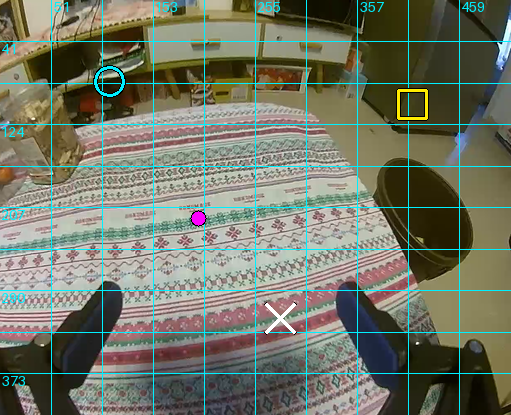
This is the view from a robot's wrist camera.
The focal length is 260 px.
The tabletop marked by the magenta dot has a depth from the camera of 0.302 m.
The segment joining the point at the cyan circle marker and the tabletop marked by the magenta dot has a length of 0.978 m.
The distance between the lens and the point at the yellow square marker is 1.007 m.
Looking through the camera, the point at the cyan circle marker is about 0.874 m away.
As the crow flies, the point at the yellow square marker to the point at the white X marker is 1.245 m.
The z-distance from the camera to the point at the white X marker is 0.236 m.
